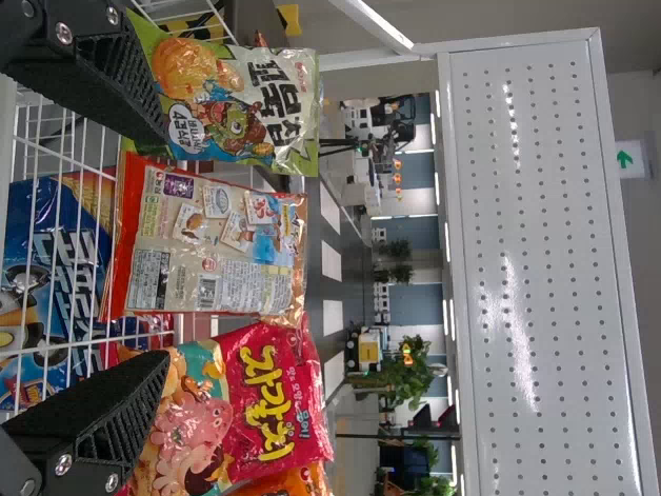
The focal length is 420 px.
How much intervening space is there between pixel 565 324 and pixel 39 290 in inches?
21.92

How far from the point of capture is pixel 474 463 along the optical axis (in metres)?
0.441

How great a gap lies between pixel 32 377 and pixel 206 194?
0.265m

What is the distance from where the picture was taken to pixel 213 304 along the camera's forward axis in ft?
1.427

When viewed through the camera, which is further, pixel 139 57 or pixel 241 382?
pixel 241 382

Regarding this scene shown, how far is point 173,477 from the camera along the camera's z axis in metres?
0.386

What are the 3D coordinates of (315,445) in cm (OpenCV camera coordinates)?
(-1.7, 22.6, 47.1)

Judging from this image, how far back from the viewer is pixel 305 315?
1.725 feet

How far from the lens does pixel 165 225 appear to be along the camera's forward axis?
422mm

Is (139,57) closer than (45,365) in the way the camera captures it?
Yes

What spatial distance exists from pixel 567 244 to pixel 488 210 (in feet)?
0.310

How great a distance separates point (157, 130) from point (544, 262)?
1.449 ft

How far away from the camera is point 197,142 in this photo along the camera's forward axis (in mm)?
449

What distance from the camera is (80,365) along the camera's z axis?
0.447m

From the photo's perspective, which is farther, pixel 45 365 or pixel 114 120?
pixel 45 365

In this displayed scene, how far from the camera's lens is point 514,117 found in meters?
0.492

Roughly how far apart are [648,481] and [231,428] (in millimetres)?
429

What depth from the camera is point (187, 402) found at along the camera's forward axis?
16.11 inches

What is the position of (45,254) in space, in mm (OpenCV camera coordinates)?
(-282, 6, 409)

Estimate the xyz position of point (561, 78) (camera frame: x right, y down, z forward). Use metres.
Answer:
(0.279, -0.205, 0.494)

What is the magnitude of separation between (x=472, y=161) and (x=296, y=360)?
313 millimetres
